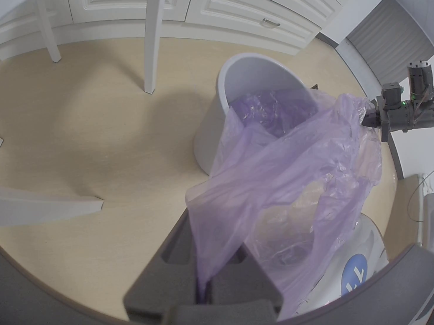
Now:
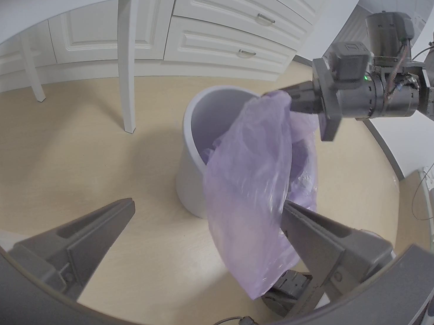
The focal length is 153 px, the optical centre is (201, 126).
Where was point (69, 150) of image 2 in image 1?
[88, 109]
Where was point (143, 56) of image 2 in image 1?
[165, 16]
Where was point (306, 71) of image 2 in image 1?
[328, 50]
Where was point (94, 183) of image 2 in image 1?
[114, 141]
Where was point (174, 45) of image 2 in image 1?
[197, 7]
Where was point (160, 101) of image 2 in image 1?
[179, 64]
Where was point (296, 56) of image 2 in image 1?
[319, 34]
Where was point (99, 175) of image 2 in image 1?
[119, 134]
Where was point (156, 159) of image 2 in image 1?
[174, 120]
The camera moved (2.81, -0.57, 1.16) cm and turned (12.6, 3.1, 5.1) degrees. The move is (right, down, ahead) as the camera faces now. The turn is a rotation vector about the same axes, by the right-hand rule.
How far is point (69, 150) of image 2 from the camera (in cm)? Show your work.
Match in image 1: (88, 109)
Lens distortion: too large to triangulate
Depth by eye ≈ 32.9 cm
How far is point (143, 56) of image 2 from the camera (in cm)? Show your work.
Match in image 1: (165, 16)
Lens distortion: too large to triangulate
Depth by eye ≈ 52.6 cm
